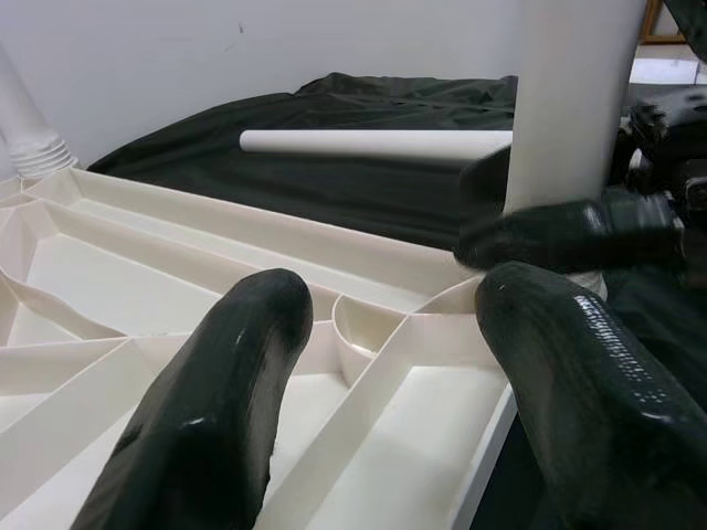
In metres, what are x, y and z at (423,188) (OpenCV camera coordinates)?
(0.050, -0.064, 0.367)

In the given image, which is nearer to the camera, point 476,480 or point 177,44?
point 476,480

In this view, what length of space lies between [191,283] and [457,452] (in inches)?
7.18

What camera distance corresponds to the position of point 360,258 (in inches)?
10.16

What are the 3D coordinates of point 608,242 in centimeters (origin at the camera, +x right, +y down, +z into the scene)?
(8.7, -0.8, 15.7)

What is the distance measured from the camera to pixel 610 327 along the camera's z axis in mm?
66

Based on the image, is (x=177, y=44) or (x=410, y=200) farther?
(x=177, y=44)

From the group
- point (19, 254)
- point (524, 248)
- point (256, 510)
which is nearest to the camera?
point (256, 510)

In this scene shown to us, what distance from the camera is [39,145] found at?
0.40 metres

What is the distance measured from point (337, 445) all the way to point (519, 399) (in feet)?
0.29

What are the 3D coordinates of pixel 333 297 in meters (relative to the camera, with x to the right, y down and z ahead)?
(-0.015, 0.016, 0.225)

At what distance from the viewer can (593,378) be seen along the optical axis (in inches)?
2.36

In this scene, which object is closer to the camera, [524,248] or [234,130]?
[524,248]

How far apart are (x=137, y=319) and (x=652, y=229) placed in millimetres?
239

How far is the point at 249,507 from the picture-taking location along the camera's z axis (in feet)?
0.21

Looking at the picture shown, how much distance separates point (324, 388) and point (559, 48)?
157 millimetres

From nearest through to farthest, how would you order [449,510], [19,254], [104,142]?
[449,510] < [19,254] < [104,142]

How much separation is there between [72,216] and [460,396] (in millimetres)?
322

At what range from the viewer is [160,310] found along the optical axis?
242 millimetres

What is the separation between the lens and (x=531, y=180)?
0.592 feet

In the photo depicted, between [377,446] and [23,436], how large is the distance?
0.439ft

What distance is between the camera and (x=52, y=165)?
0.40 metres

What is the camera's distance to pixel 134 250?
0.30m
